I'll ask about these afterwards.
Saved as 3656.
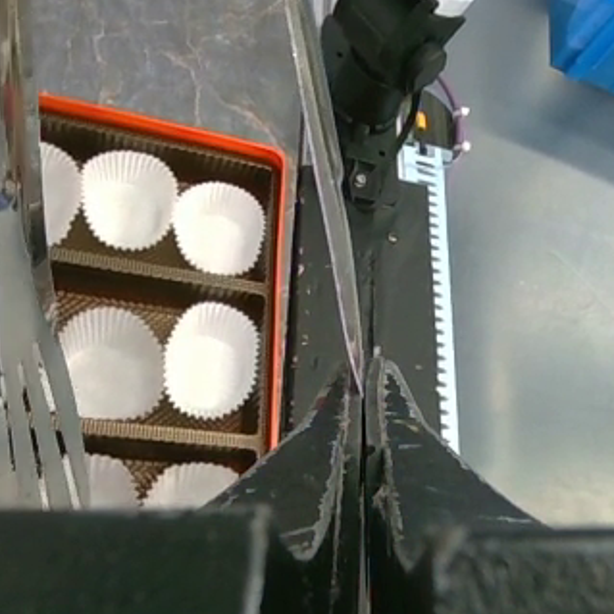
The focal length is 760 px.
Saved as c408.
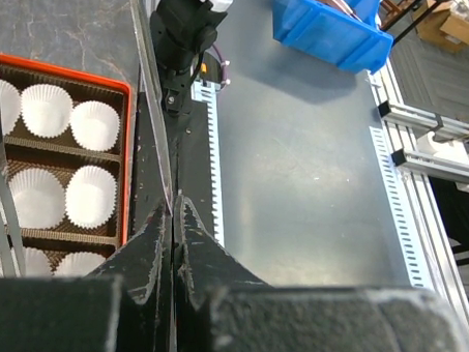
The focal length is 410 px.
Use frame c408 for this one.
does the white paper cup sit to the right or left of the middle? Left.
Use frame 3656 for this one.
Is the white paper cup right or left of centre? Left.
